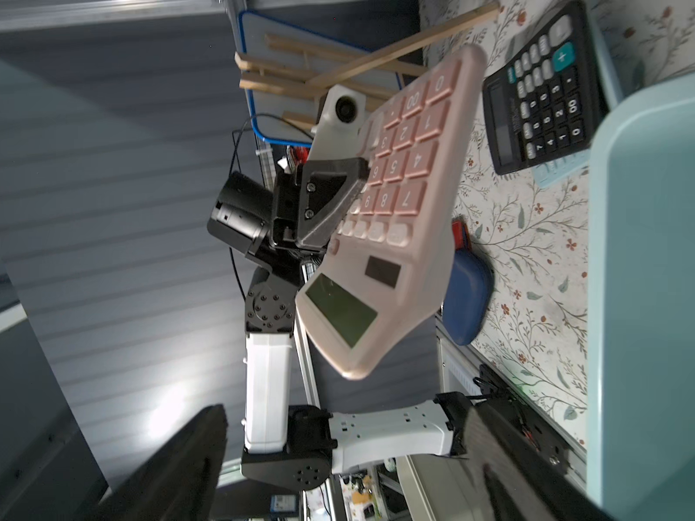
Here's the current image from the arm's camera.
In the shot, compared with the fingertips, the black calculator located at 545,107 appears higher.
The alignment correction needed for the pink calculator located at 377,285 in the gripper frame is 1.3 cm right and 1.4 cm up.
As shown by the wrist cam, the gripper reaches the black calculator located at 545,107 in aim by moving up.
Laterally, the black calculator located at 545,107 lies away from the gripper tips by 19.9 cm right.
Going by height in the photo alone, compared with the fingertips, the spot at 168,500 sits lower.
